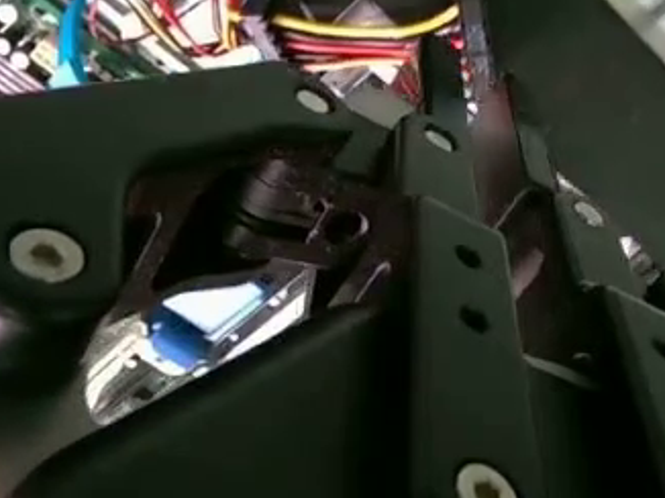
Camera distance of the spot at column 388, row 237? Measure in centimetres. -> I'd estimate 10.2 cm.
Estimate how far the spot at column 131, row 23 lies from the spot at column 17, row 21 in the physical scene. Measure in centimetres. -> Close to 4.8 cm.
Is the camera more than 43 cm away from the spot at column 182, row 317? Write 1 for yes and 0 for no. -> 0
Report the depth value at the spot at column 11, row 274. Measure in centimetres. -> Its depth is about 7.0 cm.
